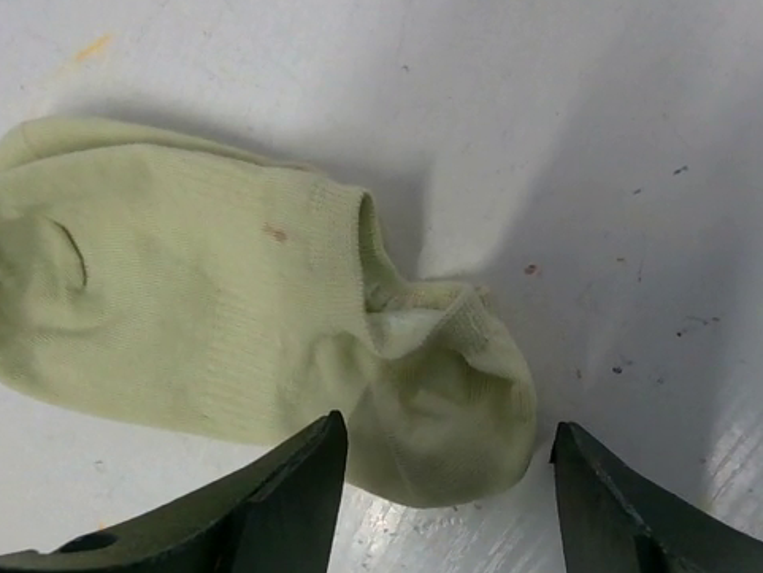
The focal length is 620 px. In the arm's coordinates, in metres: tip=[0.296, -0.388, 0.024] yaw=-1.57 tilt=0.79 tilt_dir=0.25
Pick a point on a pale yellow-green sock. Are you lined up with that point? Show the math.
Pale yellow-green sock: at (168, 281)
Where the gripper would land if it went straight down: (450, 431)
Offset right in the picture ≈ -0.080 m
Offset up in the picture ≈ 0.035 m
Picture right, in the arm's axes = (cos(yaw), sin(yaw)) = (cos(-1.57), sin(-1.57)) = (0.001, -1.000)
Picture up, in the arm's axes = (-sin(yaw), cos(yaw)) = (1.000, 0.001)
Move = offset right × picture right + offset up × picture up = -0.080 × (0.001, -1.000) + 0.035 × (1.000, 0.001) = (0.035, 0.080) m
Goal = tip + move = (0.296, -0.388) + (0.035, 0.080) = (0.331, -0.308) m
Length of the move = √(0.035² + 0.080²) = 0.087 m
Lined up (within 0.02 m)? 0.087 ≥ 0.02, so no
